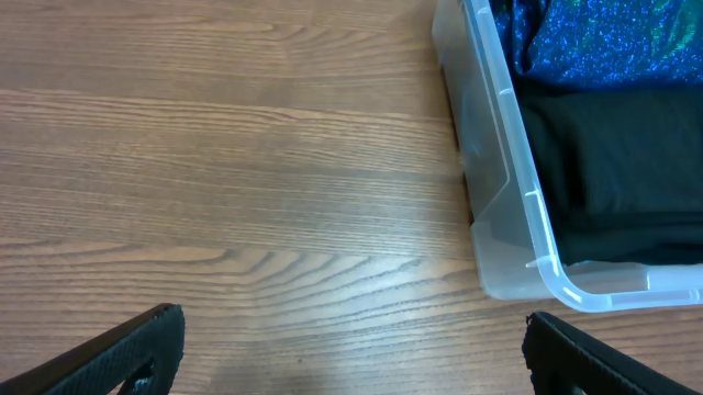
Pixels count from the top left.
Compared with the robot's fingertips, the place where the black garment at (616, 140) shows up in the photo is higher.
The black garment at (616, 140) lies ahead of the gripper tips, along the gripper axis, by 159 millimeters.
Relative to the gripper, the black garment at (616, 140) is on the right.
